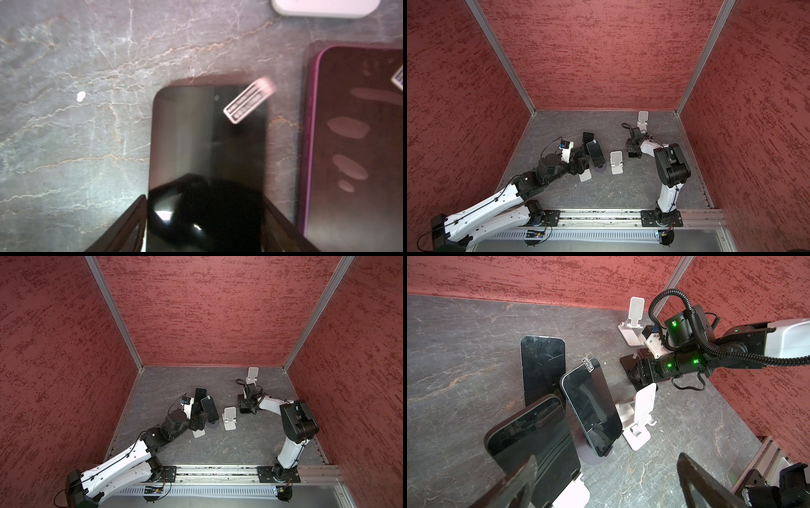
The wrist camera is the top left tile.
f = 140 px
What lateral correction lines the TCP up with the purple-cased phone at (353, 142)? 96 mm to the right
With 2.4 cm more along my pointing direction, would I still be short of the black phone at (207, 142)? Nope
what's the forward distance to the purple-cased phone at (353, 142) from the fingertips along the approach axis 10 mm
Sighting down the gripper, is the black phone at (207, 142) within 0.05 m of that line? Yep
